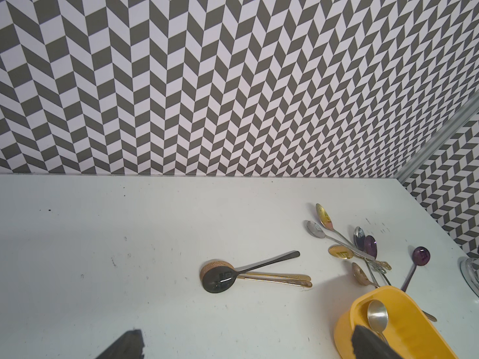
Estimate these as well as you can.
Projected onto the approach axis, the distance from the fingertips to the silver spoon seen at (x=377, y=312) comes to 21.0 cm.
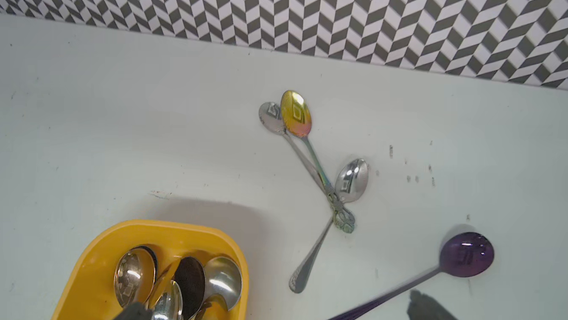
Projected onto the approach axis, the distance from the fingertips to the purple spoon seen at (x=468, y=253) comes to 16.8 cm.
